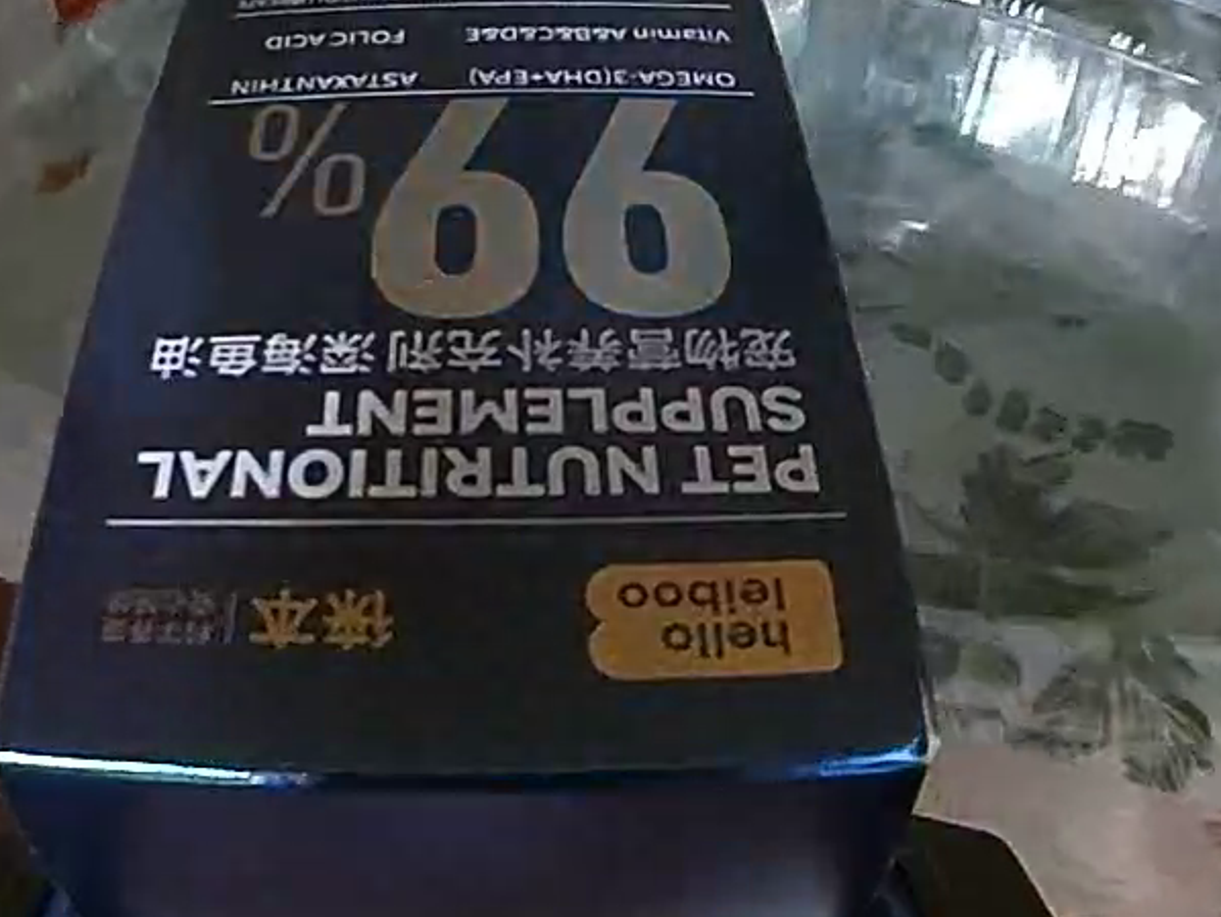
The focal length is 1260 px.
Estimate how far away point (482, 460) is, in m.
0.083
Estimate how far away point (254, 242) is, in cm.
9.7
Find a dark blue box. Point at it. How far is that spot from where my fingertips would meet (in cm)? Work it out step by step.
Where the fingertips would meet: pixel (486, 742), depth: about 12.9 cm
Dark blue box: pixel (470, 615), depth: about 7.7 cm
Forward = object depth - fingertip depth = 7.7 - 12.9 = -5.2 cm
Right of the fingertips: about -0.1 cm
Down from the fingertips: about -2.3 cm
Straight-line distance = sqrt(forward^2 + right^2 + down^2) = sqrt((-5.2)^2 + (-0.1)^2 + (-2.3)^2) = 5.7 cm
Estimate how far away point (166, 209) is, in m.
0.100
